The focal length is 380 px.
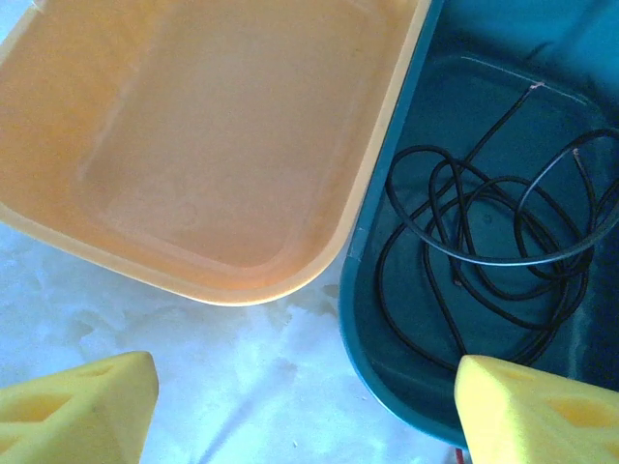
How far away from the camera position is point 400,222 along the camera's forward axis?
22.2 cm

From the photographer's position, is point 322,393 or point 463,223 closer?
point 322,393

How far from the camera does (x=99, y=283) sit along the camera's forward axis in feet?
0.66

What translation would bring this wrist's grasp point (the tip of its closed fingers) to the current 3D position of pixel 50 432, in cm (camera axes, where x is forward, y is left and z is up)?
(-3.5, 4.0, 0.4)

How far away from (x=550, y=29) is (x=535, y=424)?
0.25 meters

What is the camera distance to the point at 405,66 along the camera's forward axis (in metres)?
0.17

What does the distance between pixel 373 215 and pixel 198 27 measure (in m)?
0.18

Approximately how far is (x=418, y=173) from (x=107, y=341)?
0.645ft

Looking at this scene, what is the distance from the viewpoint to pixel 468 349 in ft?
0.68

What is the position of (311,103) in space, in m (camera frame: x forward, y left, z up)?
(0.236, -0.006, 0.082)

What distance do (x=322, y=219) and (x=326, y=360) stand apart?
76 mm

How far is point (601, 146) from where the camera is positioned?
0.819ft

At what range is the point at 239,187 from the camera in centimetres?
21.8

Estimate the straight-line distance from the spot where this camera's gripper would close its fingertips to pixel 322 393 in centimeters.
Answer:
11.5

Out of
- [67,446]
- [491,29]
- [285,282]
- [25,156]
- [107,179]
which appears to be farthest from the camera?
[491,29]

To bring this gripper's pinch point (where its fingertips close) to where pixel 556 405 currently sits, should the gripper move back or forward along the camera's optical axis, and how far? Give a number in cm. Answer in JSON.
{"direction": "back", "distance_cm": 2.4}

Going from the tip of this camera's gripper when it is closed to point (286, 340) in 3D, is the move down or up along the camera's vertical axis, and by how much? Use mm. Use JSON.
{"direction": "down", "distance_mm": 22}

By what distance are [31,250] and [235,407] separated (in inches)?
5.35

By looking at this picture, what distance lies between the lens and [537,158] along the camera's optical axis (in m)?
0.24

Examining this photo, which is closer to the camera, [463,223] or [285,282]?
[285,282]

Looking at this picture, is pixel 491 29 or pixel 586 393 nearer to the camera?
pixel 586 393

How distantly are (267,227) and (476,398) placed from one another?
14.8 centimetres

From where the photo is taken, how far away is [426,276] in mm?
216

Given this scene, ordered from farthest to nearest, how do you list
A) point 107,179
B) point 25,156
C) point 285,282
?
point 107,179 > point 25,156 > point 285,282

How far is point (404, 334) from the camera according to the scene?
20.5 cm

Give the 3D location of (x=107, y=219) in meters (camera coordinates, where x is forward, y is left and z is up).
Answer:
(0.204, 0.105, 0.008)

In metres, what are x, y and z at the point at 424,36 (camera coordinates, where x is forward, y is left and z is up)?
(0.180, -0.058, 0.095)
